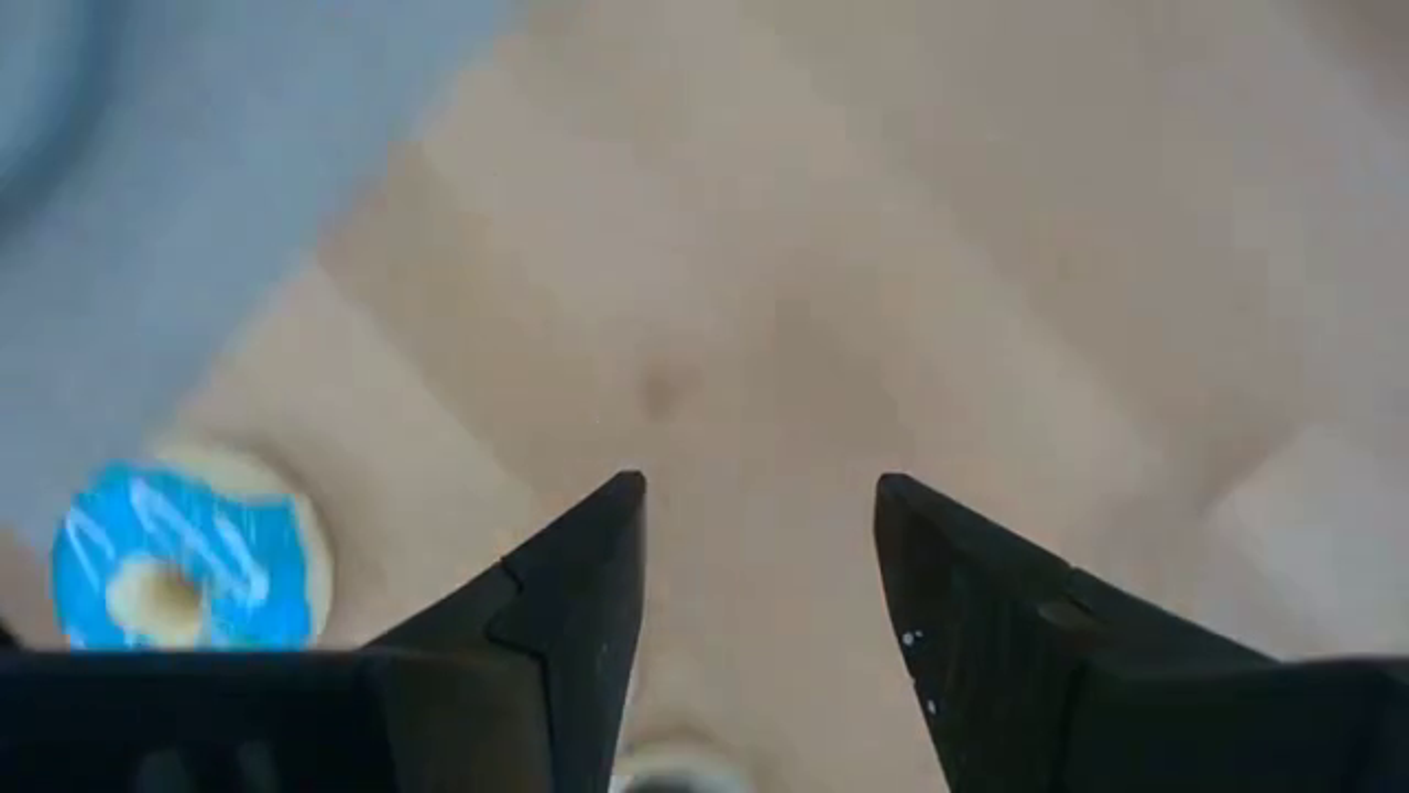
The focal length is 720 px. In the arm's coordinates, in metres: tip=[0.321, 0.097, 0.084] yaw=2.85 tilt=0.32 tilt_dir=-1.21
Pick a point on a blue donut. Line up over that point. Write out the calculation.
Blue donut: at (148, 514)
Going straight down, the gripper lands at: (810, 421)
Offset right in the picture ≈ -0.186 m
Offset up in the picture ≈ -0.027 m
Picture right, in the arm's axes = (cos(yaw), sin(yaw)) = (cos(2.85), sin(2.85)) = (-0.958, 0.287)
Picture up, in the arm's axes = (-sin(yaw), cos(yaw)) = (-0.287, -0.958)
Move = offset right × picture right + offset up × picture up = -0.186 × (-0.958, 0.287) + (-0.027) × (-0.287, -0.958) = (0.186, -0.028) m
Goal = tip + move = (0.321, 0.097) + (0.186, -0.028) = (0.507, 0.069) m
Distance to move = √(0.186² + (-0.028)²) = 0.188 m
Lined up before moving (within 0.02 m)? 0.188 ≥ 0.02, so no
